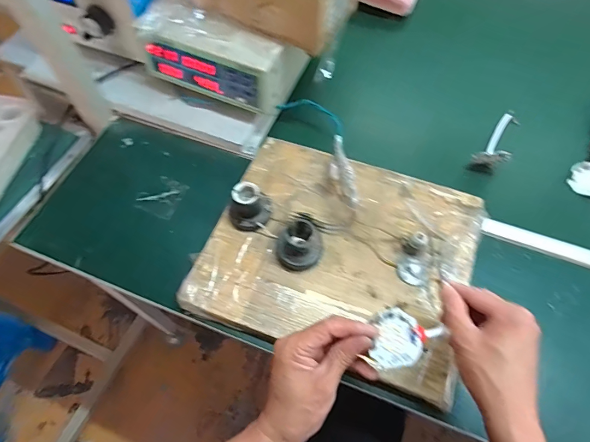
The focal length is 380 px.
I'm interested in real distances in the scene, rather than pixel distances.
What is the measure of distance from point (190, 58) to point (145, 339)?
90.3 cm

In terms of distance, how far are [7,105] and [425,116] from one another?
1131 millimetres

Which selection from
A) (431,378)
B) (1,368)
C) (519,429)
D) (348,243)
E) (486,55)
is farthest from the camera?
(486,55)

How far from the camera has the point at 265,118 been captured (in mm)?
597

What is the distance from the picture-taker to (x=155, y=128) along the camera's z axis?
1.985ft

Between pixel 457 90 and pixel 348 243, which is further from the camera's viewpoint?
pixel 457 90

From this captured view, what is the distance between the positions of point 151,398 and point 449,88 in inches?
51.86

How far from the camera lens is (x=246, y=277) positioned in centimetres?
47.0

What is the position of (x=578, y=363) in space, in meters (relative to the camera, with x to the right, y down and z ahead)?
(0.333, 0.168, 0.443)

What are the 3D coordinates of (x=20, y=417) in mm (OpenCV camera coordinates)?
(-781, 560, 1071)

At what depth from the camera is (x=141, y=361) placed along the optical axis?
1.12m

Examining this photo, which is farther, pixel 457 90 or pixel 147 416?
pixel 457 90

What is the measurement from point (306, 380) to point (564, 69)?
113.6 cm

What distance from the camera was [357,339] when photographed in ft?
1.13

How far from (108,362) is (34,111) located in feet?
2.56

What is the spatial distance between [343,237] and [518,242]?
24.0cm

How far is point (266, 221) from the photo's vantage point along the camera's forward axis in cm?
50.1

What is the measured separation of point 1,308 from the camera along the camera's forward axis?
114.2cm

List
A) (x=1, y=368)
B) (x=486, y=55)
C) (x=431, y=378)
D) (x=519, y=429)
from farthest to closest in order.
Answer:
(x=486, y=55)
(x=1, y=368)
(x=431, y=378)
(x=519, y=429)

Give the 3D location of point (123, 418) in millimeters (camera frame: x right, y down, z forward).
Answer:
(-482, 556, 1059)

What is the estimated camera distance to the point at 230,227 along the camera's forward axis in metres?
0.50

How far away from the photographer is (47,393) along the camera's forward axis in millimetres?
1108

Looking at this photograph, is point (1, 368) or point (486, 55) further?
point (486, 55)
